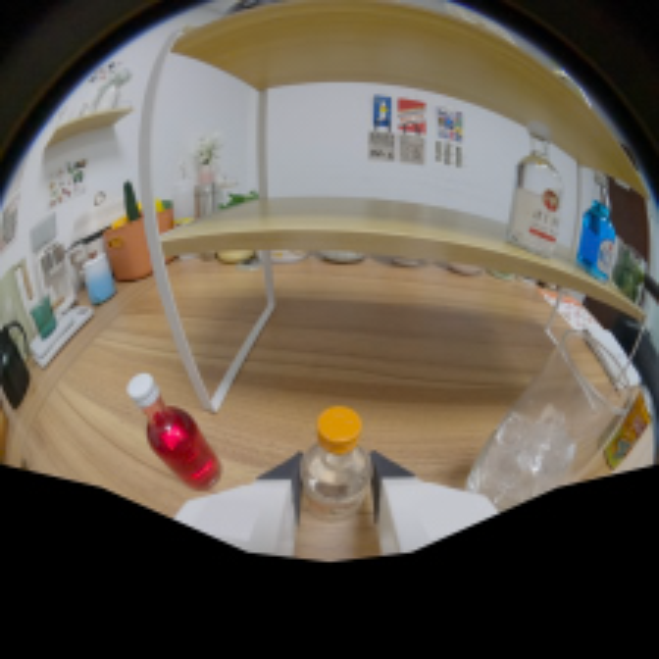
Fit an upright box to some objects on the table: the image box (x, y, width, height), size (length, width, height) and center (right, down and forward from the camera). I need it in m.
red bottle with white cap: [127, 374, 94, 117], [0.031, 0.030, 0.098], [-0.094, 0.074, 0.129] m

